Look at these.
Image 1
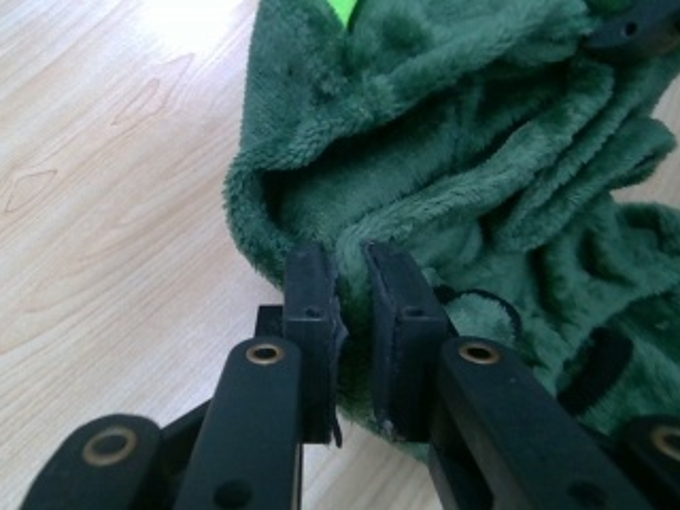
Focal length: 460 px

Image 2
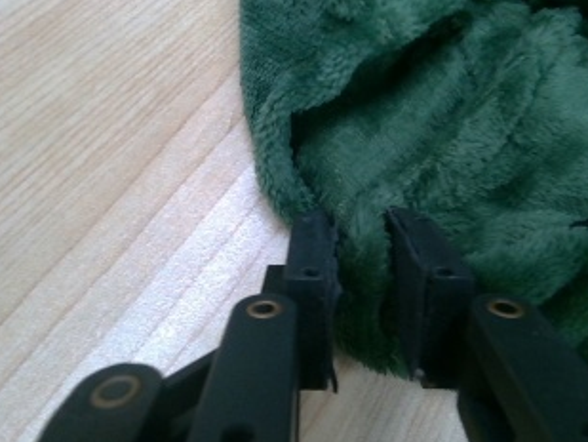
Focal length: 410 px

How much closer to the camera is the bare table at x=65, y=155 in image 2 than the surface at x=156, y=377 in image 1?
69 mm.
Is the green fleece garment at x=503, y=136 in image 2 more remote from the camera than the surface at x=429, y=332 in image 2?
Yes.
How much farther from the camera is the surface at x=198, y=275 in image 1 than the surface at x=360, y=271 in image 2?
113 mm.
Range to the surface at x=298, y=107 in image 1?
About 103 mm.
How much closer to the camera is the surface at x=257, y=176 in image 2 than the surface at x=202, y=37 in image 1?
150 mm.
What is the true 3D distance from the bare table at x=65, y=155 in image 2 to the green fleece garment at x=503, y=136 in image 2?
About 114 mm.
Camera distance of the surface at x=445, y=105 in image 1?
About 132 mm.
